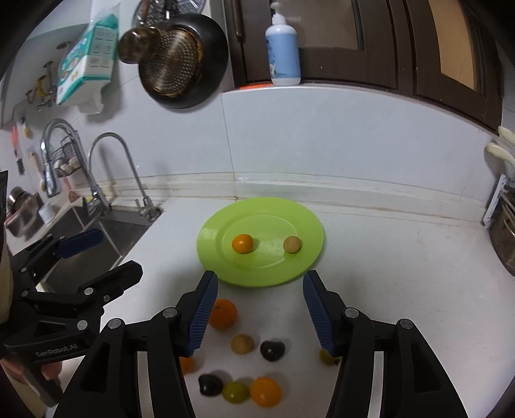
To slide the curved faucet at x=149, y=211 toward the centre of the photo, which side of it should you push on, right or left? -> left
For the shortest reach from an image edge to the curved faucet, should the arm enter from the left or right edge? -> left
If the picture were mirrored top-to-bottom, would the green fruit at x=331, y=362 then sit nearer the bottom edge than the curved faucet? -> no
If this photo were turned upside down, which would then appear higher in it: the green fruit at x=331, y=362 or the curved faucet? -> the green fruit
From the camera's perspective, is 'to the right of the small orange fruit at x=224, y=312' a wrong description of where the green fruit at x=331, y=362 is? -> no
